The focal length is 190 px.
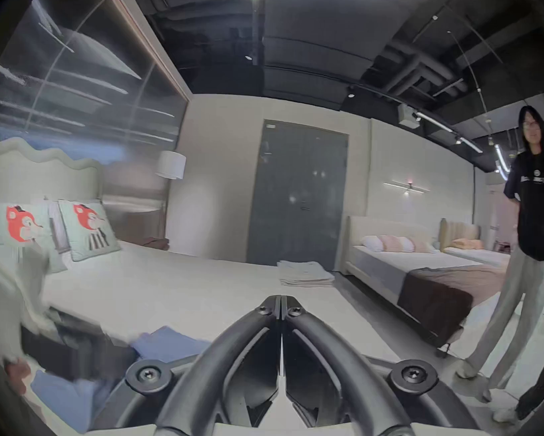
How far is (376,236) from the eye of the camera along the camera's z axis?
2555mm

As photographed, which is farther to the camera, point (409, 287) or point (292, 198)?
point (292, 198)

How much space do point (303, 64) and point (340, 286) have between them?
296.7 cm

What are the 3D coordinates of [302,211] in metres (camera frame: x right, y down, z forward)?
(0.478, -0.101, 2.914)

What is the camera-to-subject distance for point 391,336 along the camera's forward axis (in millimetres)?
1143

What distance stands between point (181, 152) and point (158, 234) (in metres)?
1.356

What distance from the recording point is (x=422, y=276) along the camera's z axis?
3.943 ft

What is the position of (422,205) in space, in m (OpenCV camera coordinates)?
(2.955, -0.241, 2.932)

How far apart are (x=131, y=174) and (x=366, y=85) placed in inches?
128.01

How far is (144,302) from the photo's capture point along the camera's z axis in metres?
0.567

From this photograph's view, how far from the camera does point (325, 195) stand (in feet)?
9.559

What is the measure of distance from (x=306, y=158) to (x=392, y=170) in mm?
1622

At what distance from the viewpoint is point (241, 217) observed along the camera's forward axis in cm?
287.5

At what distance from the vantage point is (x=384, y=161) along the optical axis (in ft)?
9.463

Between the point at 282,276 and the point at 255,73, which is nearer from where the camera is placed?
the point at 282,276

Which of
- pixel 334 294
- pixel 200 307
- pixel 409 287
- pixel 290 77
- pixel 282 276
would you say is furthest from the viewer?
pixel 290 77

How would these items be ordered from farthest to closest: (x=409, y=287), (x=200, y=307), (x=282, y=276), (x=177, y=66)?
(x=177, y=66) > (x=409, y=287) > (x=282, y=276) > (x=200, y=307)

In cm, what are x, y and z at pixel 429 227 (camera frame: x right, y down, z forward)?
(316.9, 19.8, 295.1)

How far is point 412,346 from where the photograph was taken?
95.2 cm

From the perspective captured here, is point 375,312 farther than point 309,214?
No

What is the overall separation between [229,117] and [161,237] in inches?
87.05

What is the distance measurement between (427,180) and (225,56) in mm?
4710

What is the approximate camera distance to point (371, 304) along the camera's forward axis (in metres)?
1.755
